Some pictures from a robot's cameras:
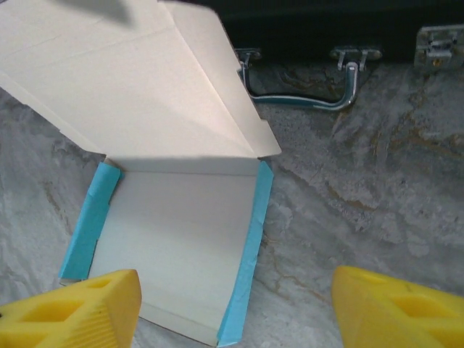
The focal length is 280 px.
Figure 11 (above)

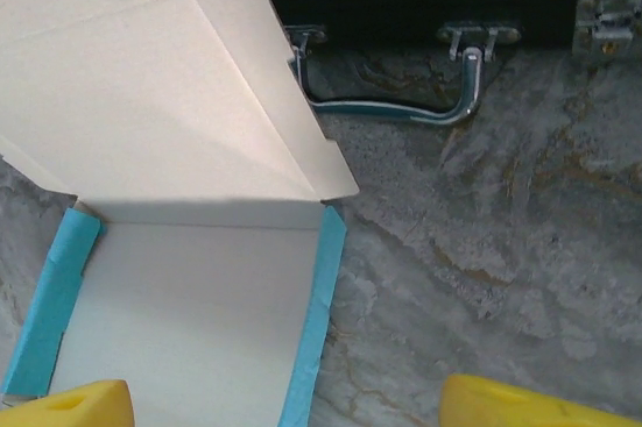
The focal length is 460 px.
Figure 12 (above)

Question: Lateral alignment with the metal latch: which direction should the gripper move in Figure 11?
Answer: right

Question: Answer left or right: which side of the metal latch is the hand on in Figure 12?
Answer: left

